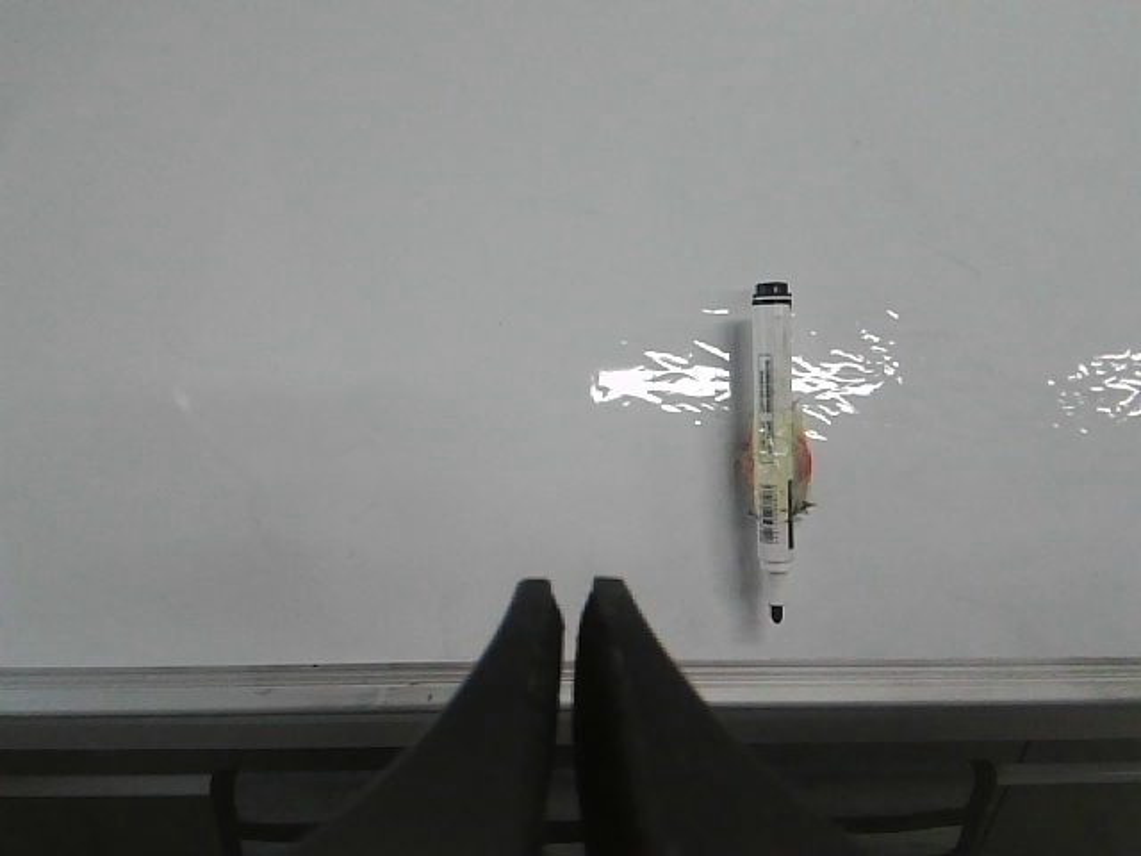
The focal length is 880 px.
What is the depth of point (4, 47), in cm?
37.4
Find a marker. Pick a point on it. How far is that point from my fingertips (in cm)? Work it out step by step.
Where the fingertips would meet: at (568, 642), depth ≈ 11.6 cm
Marker: at (774, 462), depth ≈ 34.5 cm
Ahead = object depth − fingertip depth = 34.5 − 11.6 = 22.9 cm
Right of the fingertips ≈ 8.0 cm
Down from the fingertips ≈ -0.5 cm
Distance = √(ahead² + right² + down²) = √(22.9² + 8.0² + (-0.5)²) = 24.3 cm
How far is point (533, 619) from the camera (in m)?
0.101
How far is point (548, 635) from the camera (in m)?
0.098
